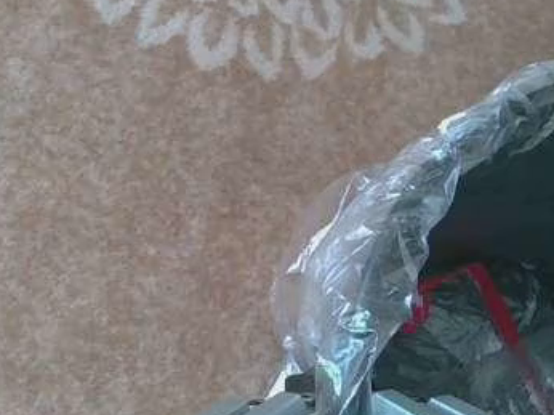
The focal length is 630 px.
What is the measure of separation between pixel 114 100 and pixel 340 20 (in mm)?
205

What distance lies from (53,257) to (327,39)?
28.3 cm

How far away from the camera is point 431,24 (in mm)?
566

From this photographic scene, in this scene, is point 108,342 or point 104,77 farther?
point 104,77

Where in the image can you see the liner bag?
(370, 231)

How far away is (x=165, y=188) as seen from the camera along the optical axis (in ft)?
1.530

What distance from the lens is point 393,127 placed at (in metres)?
0.522

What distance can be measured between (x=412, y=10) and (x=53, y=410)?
0.437 metres

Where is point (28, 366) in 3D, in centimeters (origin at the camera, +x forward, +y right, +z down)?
(40.7, -16.1, 10.3)

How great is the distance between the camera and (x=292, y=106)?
0.510 meters

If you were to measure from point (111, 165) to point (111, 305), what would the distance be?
0.338 feet

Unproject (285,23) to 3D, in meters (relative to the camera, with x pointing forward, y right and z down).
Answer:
(0.536, 0.008, -0.154)

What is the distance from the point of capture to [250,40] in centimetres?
52.4

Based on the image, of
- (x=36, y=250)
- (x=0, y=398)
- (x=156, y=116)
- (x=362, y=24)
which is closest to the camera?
(x=0, y=398)

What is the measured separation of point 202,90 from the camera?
0.500 metres

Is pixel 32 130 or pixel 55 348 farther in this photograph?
pixel 32 130

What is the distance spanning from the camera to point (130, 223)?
45.2cm

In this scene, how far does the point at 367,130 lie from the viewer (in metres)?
0.516
